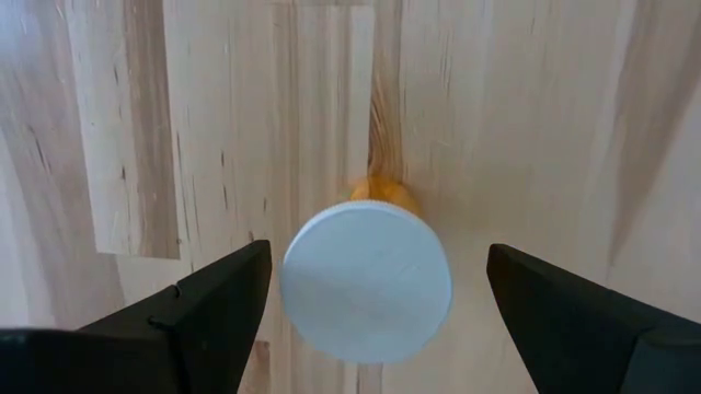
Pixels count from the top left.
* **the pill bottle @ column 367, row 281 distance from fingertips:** 2 cm.
